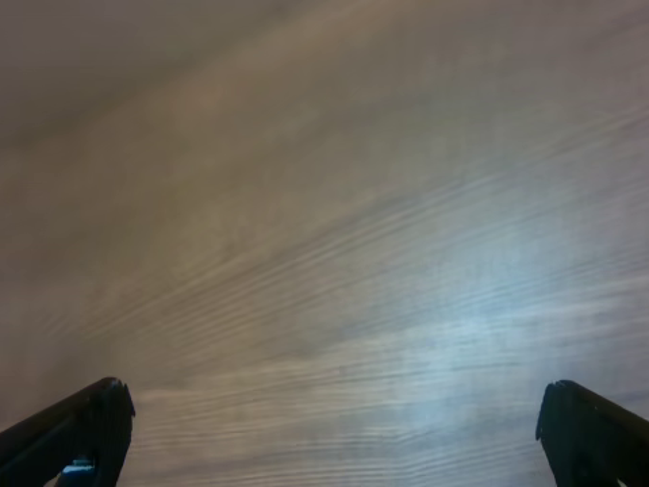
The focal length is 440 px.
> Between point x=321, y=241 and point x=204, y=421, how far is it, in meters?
Looks like 0.197 m.
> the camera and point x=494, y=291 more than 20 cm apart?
yes
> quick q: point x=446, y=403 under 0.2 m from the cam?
no
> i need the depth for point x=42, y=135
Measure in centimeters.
Somewhere near 62.1 cm.
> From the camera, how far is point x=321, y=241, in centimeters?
I'd say 40.6 cm.
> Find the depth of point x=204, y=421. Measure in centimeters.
Point x=204, y=421 sits about 40.6 cm away.
